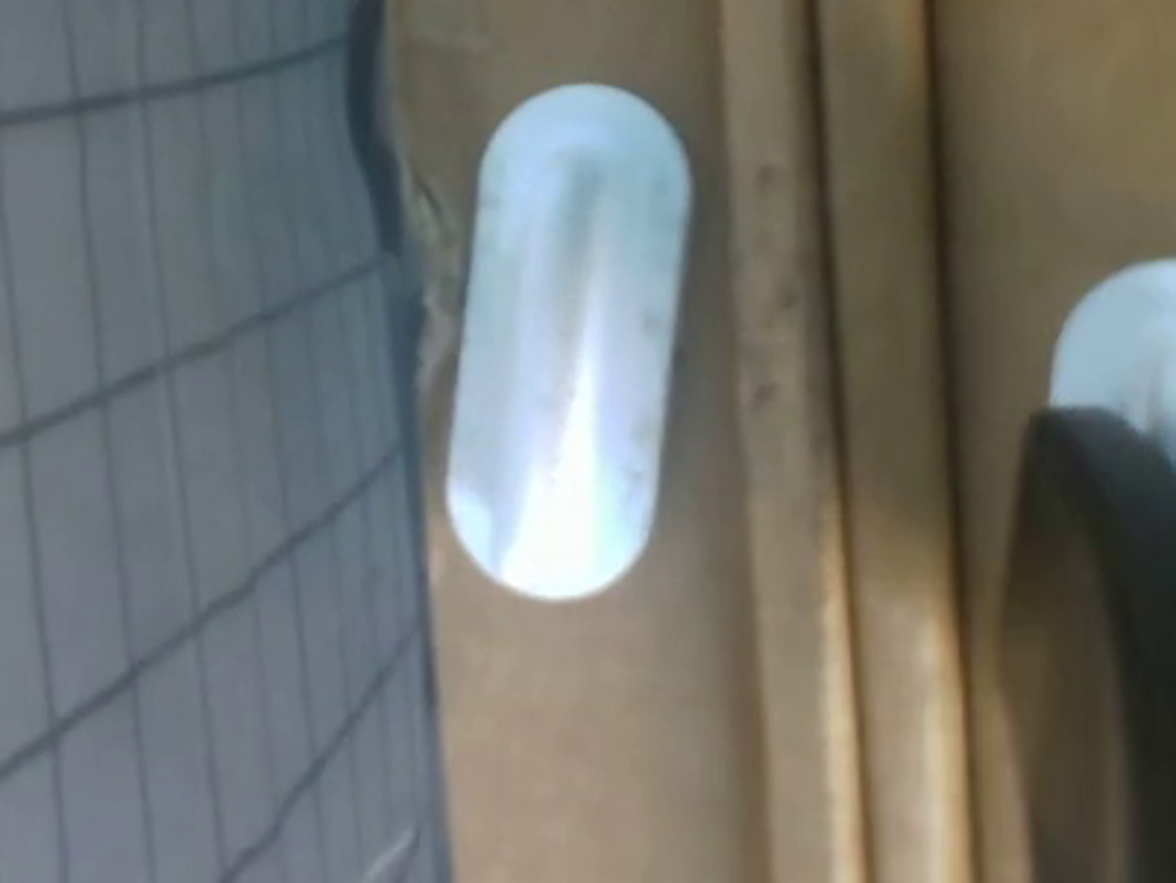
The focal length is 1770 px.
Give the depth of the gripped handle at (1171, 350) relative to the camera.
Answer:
12.2 centimetres or so.
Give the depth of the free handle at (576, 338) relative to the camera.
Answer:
Looks like 13.2 centimetres.
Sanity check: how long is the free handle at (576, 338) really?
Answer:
4.0 centimetres or so.
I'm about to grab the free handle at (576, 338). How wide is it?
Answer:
I'd say 1.6 centimetres.
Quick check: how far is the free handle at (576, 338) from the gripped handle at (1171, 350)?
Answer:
My estimate is 4.1 centimetres.
